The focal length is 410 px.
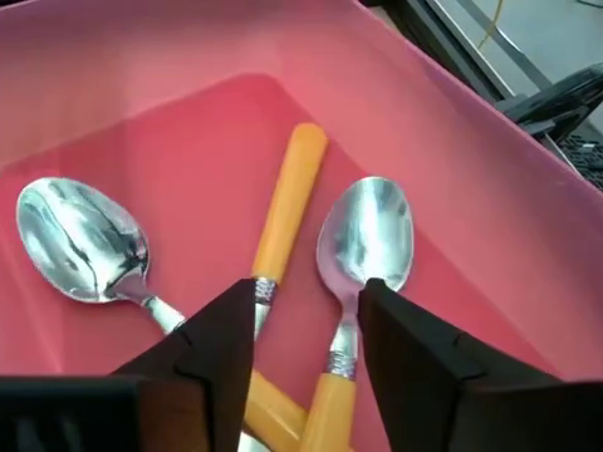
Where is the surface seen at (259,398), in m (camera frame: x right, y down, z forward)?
(-0.015, 0.061, 0.141)

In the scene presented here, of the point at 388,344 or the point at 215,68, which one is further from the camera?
the point at 215,68

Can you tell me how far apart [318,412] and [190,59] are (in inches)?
7.46

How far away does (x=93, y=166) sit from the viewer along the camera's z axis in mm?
196

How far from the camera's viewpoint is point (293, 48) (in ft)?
0.781

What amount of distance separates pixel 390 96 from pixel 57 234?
16.4 cm

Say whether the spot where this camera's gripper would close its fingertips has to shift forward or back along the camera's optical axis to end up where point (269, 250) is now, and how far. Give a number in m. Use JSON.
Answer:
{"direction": "forward", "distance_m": 0.074}

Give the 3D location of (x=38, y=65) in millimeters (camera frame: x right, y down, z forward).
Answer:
(-115, -70, 168)

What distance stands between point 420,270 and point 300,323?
65mm

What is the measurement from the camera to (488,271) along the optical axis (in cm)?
19.3

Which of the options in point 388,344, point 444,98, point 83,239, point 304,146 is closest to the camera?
point 388,344

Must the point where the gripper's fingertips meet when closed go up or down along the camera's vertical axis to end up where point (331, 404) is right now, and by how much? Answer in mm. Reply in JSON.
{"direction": "down", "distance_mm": 42}

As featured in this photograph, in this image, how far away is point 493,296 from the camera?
19.2 cm

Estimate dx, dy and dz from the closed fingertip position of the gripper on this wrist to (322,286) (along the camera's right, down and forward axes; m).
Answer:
(0.008, 0.009, 0.079)

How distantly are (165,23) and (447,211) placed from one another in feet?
0.551

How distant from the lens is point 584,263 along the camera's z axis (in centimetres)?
15.9

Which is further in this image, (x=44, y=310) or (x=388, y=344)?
(x=44, y=310)

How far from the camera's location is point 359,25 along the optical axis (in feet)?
0.663

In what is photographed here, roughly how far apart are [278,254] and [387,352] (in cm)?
10.3

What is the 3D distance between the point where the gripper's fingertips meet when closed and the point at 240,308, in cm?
2.9

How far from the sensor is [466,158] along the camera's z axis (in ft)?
0.606

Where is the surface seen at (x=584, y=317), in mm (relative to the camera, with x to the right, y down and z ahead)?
(105, 34, 160)

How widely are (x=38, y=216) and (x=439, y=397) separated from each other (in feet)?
0.525

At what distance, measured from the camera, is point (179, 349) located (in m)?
0.065

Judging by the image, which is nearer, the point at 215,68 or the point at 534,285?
the point at 534,285

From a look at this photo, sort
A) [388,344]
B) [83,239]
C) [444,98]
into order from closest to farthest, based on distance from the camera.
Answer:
1. [388,344]
2. [83,239]
3. [444,98]

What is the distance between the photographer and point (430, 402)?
0.225ft
